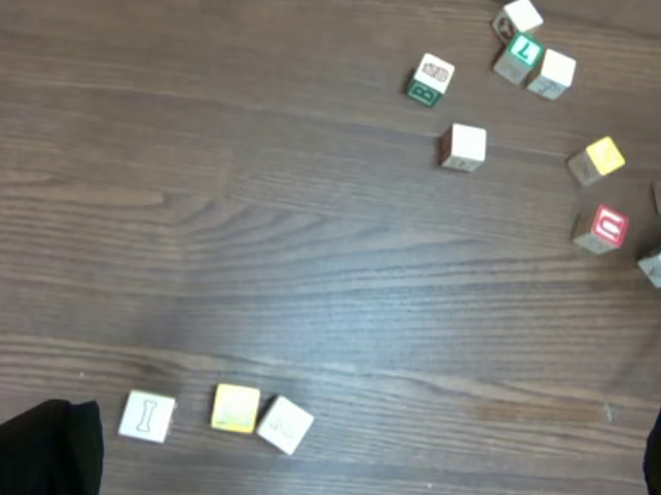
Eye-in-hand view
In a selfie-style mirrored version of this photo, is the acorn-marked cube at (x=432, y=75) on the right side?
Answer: no
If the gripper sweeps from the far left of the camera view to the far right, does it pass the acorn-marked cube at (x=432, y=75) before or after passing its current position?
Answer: after
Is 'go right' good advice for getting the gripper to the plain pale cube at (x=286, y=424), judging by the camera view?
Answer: no
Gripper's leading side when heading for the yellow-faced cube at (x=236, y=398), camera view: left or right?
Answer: left
